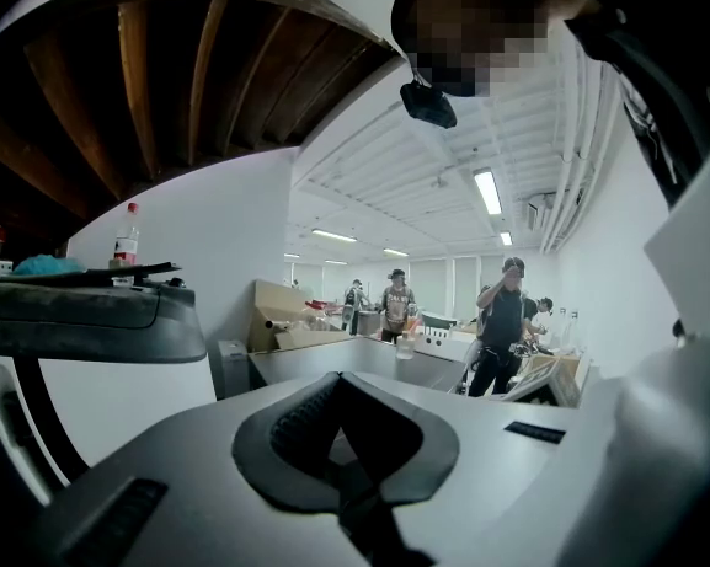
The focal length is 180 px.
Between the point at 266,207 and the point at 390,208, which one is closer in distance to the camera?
the point at 266,207

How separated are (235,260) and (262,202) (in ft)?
1.871

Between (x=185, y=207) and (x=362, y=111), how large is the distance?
4.819 feet

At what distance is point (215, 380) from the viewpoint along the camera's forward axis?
3.842 feet

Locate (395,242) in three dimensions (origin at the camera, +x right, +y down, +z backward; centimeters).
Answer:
(106.9, -106.2, -475.0)

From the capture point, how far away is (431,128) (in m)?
1.320

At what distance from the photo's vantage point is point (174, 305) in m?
0.243

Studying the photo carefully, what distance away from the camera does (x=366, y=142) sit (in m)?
1.651

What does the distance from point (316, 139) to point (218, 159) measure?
832 mm

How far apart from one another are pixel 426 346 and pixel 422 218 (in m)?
2.515

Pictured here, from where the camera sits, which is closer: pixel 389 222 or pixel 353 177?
pixel 353 177

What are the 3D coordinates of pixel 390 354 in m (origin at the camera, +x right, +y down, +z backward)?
(0.143, 0.282, -0.703)

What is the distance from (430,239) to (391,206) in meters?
1.872

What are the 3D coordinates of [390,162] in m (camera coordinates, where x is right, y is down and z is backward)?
(0.451, -1.457, -1.996)

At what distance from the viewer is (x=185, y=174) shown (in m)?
0.915

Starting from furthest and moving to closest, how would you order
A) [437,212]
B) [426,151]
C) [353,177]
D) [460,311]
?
[460,311] > [437,212] > [353,177] > [426,151]

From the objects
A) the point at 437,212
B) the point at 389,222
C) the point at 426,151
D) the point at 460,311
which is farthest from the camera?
the point at 460,311

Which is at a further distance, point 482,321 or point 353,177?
point 353,177

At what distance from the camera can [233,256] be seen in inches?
50.82

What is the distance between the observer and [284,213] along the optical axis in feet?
5.318

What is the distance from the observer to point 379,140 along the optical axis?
1628 mm

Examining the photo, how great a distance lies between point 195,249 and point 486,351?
98.81 inches

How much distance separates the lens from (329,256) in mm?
4734
